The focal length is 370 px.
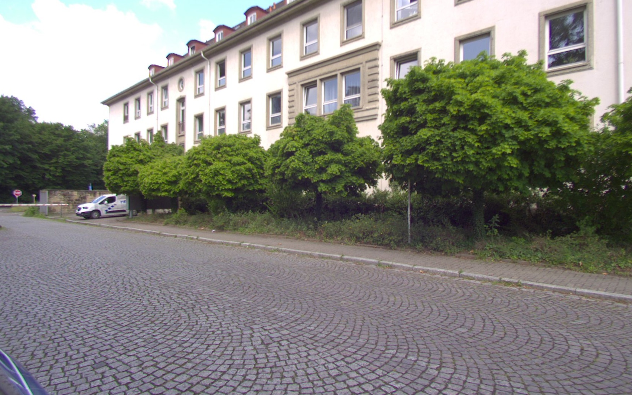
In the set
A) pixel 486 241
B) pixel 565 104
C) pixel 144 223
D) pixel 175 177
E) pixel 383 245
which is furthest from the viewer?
pixel 144 223

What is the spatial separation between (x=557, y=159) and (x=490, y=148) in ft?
4.91

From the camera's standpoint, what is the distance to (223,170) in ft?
53.1

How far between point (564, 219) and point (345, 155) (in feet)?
21.6

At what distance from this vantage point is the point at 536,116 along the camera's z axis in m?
7.93

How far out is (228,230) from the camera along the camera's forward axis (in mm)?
16428

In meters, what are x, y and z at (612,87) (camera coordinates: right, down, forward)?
(9.21, -3.31, 11.53)

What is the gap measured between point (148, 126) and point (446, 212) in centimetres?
3022

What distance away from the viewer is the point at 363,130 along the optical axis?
17743mm

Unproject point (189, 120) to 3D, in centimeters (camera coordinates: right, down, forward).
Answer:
(-1002, -599, 2924)

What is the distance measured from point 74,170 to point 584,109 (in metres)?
89.8

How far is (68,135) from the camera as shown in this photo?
75.9m

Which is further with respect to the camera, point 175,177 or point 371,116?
point 175,177

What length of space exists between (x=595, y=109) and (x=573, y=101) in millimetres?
706

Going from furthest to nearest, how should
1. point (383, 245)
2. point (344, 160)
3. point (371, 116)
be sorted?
point (371, 116), point (344, 160), point (383, 245)

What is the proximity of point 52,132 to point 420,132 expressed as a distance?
8708 cm

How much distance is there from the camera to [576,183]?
31.4 ft

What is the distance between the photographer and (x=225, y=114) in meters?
25.8

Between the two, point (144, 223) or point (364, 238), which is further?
point (144, 223)

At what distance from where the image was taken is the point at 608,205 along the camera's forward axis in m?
8.97

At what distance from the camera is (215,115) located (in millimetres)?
26820

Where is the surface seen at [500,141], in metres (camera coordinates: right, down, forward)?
(3.94, -1.17, 7.93)

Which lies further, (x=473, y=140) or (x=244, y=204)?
(x=244, y=204)
